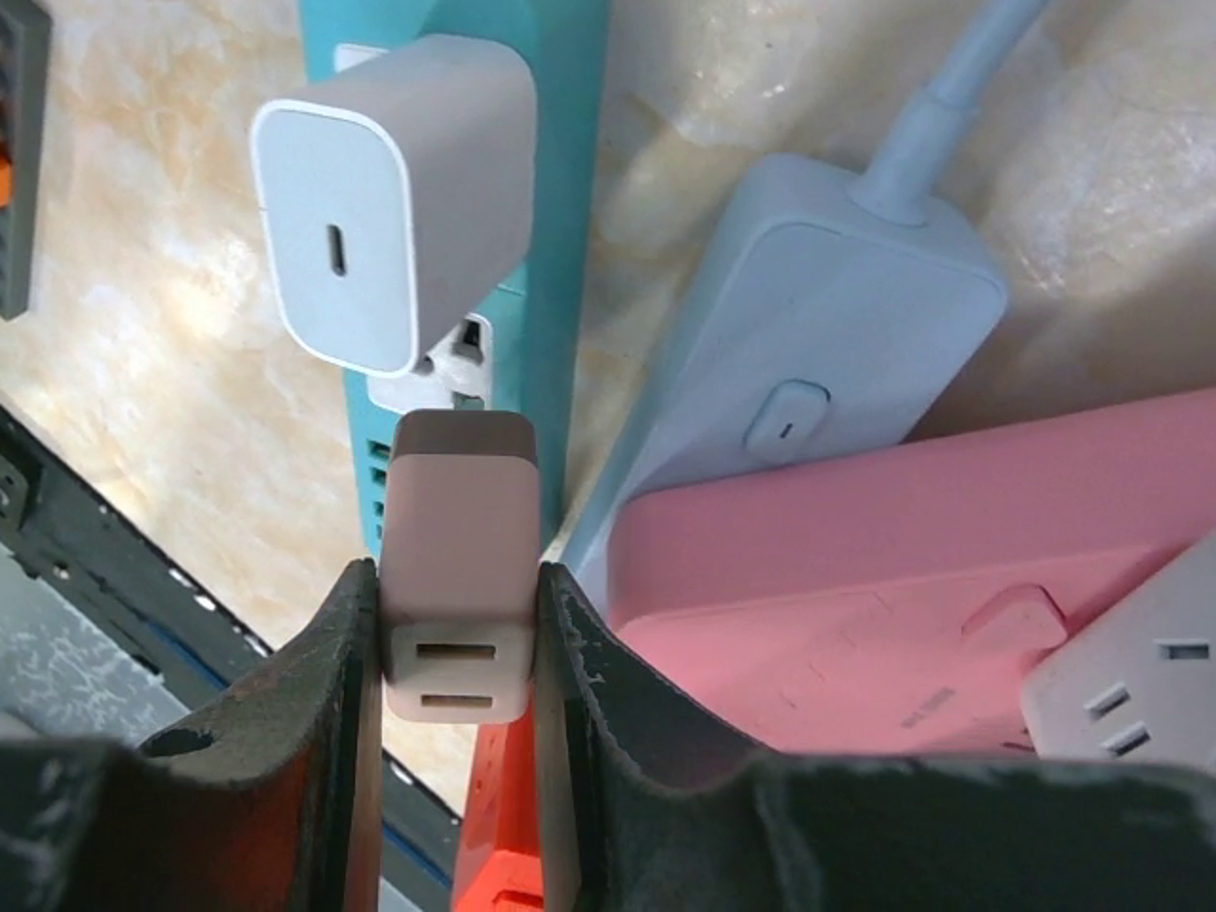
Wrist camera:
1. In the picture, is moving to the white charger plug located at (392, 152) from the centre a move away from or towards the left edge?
towards
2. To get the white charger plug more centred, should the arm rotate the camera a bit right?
no
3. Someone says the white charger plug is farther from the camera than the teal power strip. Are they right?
no
